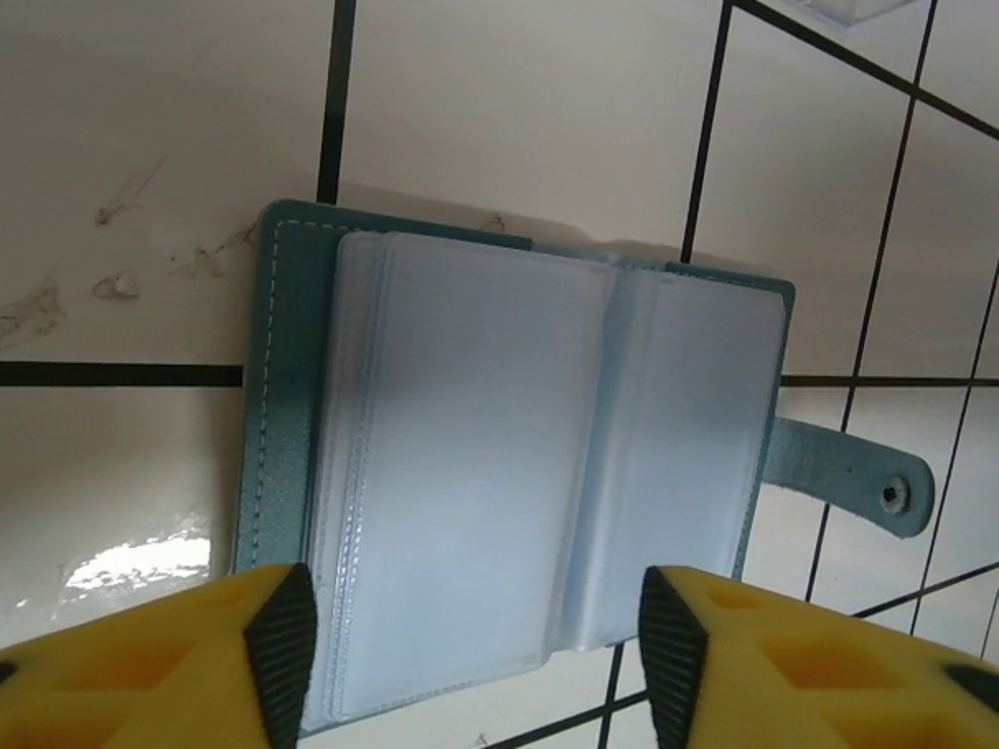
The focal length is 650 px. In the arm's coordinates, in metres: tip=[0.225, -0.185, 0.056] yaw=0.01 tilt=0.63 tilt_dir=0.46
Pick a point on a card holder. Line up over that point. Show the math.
Card holder: at (505, 471)
Spot straight below the gripper: (376, 510)
Gap right in the image ≈ 0.028 m
Gap up in the image ≈ 0.002 m
Image right, in the arm's axes = (cos(yaw), sin(yaw)) = (cos(0.01), sin(0.01)) = (1.000, 0.010)
Image up, in the arm's axes = (-sin(yaw), cos(yaw)) = (-0.010, 1.000)
Move = gap right × image right + gap up × image up = 0.028 × (1.000, 0.010) + 0.002 × (-0.010, 1.000) = (0.028, 0.002) m
Target = tip + move = (0.225, -0.185) + (0.028, 0.002) = (0.253, -0.183) m
Length of the move = √(0.028² + 0.002²) = 0.028 m
Lined up before moving (within 0.02 m)? 0.028 ≥ 0.02, so no
